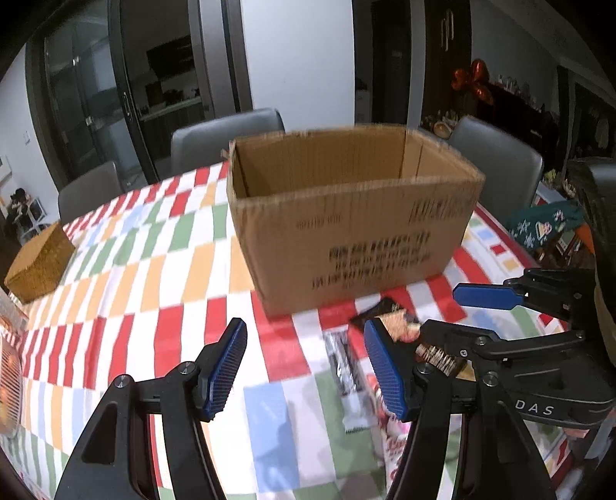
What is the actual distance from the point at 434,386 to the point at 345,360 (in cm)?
15.2

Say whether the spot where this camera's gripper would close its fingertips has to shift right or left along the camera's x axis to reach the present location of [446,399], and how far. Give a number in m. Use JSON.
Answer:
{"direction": "right", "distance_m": 0.046}

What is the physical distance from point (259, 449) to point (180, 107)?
3.517 metres

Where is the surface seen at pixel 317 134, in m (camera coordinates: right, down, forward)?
(0.015, -0.153, 0.255)

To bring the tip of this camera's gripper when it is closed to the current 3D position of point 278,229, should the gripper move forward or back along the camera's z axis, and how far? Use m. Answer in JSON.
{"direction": "forward", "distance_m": 0.034}

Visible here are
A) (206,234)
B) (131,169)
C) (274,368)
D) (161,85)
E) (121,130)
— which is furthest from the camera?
(161,85)

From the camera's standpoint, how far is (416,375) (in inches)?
2.80

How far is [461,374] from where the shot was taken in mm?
192

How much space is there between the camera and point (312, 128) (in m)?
1.263

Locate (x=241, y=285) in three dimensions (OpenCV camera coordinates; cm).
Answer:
(-8.1, 3.1, 29.5)

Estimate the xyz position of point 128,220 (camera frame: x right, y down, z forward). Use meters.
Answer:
(-0.417, -0.096, 0.440)

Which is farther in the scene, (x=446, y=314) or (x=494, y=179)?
(x=494, y=179)

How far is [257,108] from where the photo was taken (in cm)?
110.7

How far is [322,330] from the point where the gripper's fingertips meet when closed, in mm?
124

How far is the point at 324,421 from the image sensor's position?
0.181 m

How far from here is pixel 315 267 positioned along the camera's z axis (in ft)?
0.672

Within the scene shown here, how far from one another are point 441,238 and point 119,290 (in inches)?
18.08

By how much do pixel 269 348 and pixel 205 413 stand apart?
0.591 feet

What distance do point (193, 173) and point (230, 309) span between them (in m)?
0.472

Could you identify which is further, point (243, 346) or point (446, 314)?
point (446, 314)

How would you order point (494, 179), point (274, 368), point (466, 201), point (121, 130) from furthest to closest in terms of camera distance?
point (121, 130), point (494, 179), point (274, 368), point (466, 201)

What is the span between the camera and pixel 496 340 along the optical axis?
0.085 metres

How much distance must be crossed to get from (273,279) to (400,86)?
3116 millimetres

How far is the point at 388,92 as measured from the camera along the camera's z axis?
7.933 feet

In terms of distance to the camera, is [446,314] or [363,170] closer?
[446,314]

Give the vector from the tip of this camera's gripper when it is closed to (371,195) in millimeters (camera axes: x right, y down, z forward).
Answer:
(47, -82, 29)

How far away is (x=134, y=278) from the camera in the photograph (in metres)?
0.315
